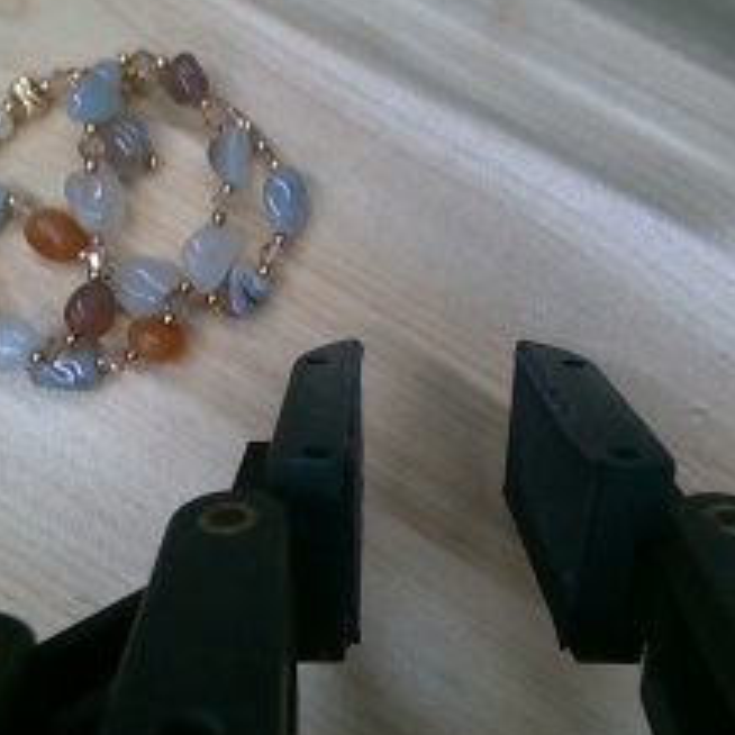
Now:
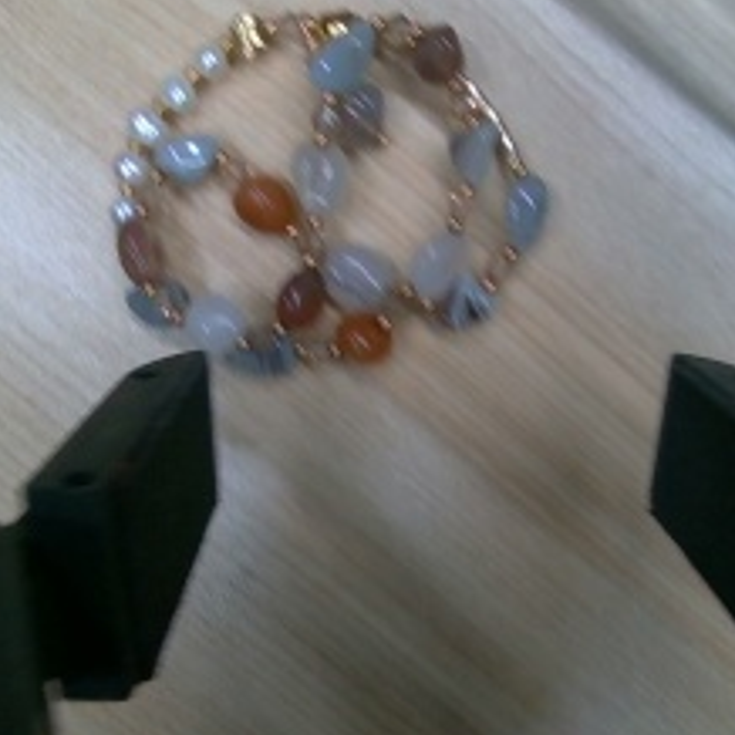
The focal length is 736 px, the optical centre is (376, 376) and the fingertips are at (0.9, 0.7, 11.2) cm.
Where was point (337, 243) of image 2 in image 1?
[124, 259]
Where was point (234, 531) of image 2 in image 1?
[64, 556]
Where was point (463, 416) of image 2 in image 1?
[266, 402]
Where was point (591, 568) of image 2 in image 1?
[423, 539]
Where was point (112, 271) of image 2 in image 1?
out of view
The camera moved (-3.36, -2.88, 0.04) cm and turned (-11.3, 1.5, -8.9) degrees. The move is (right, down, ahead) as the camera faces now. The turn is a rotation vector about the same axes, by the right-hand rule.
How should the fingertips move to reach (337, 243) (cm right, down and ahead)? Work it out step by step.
Match in image 1: (124, 259)
Lens distortion: small
Without the rotation = (124, 259) rotated by (11.3, -1.5, 8.9) degrees = (121, 59)
Parallax in x = 121 - 337 = -216 px
Pixels from centre = 121 - 376 = -255 px
Depth = (focal length * move right - pixels from centre * move ahead) / parallax = (736 * (-3.36) - (-255) * 0.04) / (-216) = (-2472.96 - (-10.2)) / (-216) = -2462.76 / (-216) = 11.4 cm
Right of the camera = (x - centre x) * depth / focal length = (337 - 376) * 11.4 / 736 = -0.6 cm
Down from the camera = (y - centre y) * depth / focal length = (243 - 376) * 11.4 / 736 = -2.1 cm
From the fingertips = (right, down, depth) - fingertips = (-0.6, -2.1, 11.4) - (0.9, 0.7, 11.2) = (-1.5, -2.8, 0.2) cm
Between the fingers? no
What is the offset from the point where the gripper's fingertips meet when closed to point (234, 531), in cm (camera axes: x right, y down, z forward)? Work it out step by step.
Match in image 1: (64, 556)
Lens distortion: small
Without the rotation = (64, 556) rotated by (11.3, -1.5, 8.9) degrees = (35, 358)
Parallax in x = 35 - 234 = -199 px
Pixels from centre = 35 - 376 = -341 px
Depth = (focal length * move right - pixels from centre * move ahead) / parallax = (736 * (-3.36) - (-341) * 0.04) / (-199) = (-2472.96 - (-13.64)) / (-199) = -2459.32 / (-199) = 12.4 cm
Right of the camera = (x - centre x) * depth / focal length = (234 - 376) * 12.4 / 736 = -2.4 cm
Down from the camera = (y - centre y) * depth / focal length = (531 - 376) * 12.4 / 736 = 2.6 cm
From the fingertips = (right, down, depth) - fingertips = (-2.4, 2.6, 12.4) - (0.9, 0.7, 11.2) = (-3.3, 1.9, 1.2) cm
Between the fingers? no
